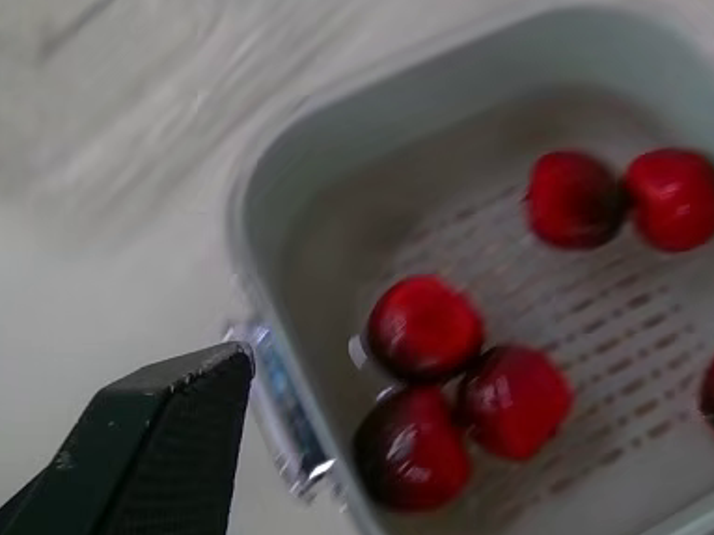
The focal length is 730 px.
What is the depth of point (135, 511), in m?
0.063
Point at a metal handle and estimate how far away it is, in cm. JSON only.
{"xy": [297, 452], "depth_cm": 17.0}
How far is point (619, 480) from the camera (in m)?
0.211
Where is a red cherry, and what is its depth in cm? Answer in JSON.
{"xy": [673, 187], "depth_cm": 20.8}
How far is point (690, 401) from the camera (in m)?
0.217
